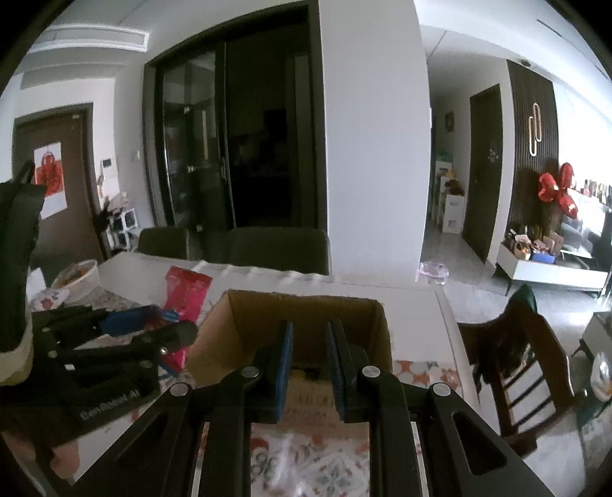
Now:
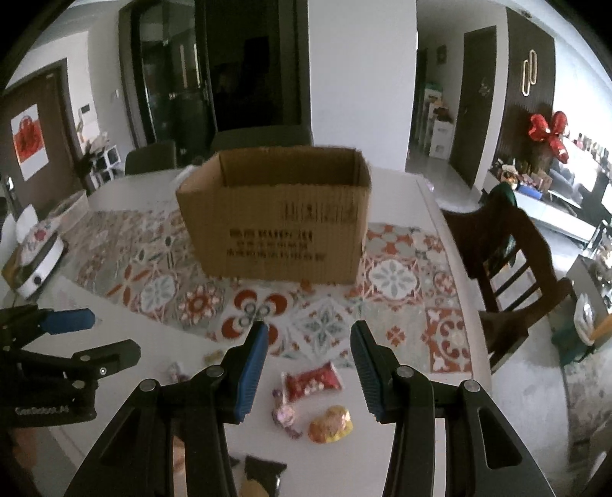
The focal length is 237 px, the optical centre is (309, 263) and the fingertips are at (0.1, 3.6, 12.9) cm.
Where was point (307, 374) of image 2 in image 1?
out of view
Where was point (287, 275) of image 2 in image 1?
[299, 430]
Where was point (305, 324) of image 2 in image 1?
[315, 478]
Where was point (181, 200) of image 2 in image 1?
[188, 363]
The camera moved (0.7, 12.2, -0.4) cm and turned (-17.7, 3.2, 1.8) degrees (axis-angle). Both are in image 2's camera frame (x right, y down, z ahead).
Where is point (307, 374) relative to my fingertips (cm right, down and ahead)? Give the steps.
In image 1: out of view, so can't triangulate
Depth by eye ≈ 22.3 cm
Right of the camera ≈ -0.2 cm
Down from the camera ≈ 11.3 cm
From the fingertips = (right, down, depth) − fingertips = (-0.2, 11.3, 22.3) − (0.1, 3.6, 12.9) = (-0.3, 7.7, 9.4) cm
If I closed now, would that point be between the fingertips? no
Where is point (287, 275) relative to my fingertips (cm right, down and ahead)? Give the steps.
In image 1: (299, 430)
Lens distortion: too large to triangulate
Depth by eye ≈ 32.2 cm
Right of the camera = (x − centre x) × depth ÷ focal length = (287 − 309) × 32.2 ÷ 237 = -3.0 cm
Down from the camera = (y − centre y) × depth ÷ focal length = (275 − 263) × 32.2 ÷ 237 = 1.6 cm
From the fingertips = (right, down, depth) − fingertips = (-3.0, 1.6, 32.2) − (0.1, 3.6, 12.9) = (-3.1, -2.0, 19.3) cm
If I closed now, would that point be between the fingertips? no
